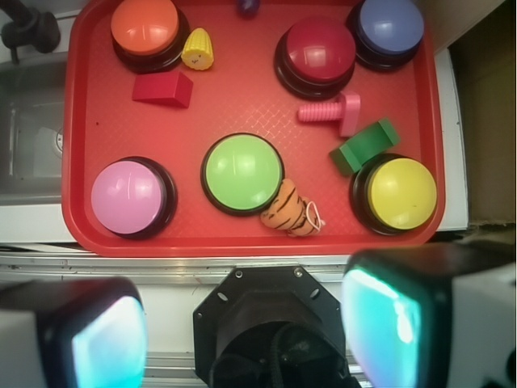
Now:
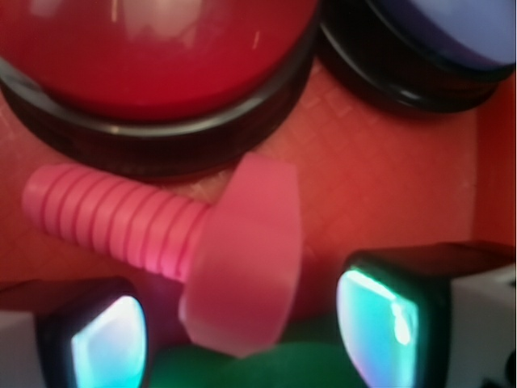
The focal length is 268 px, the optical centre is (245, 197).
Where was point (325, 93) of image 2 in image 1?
[359, 70]
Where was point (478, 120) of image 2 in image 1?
[413, 67]
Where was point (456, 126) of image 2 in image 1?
[404, 71]
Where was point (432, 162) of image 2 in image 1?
[397, 84]
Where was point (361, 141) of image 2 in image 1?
[372, 81]
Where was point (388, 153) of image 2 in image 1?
[381, 83]
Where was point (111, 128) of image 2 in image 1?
[318, 85]
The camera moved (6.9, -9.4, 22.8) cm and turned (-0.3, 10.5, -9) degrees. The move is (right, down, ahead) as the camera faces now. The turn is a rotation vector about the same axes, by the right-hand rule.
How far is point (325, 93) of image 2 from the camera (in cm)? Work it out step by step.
Same point in image 1: (359, 70)
Lens distortion: small
Corrected for the turn = (359, 70) rotated by (0.3, -10.5, 9) degrees = (322, 91)
Parallax in x = 322 − 325 = -3 px, too small to triangulate
Estimated depth ≈ 8.5 cm
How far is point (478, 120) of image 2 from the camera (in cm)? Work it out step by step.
Same point in image 1: (413, 67)
Lens distortion: too large to triangulate
Estimated depth ≈ 9.4 cm
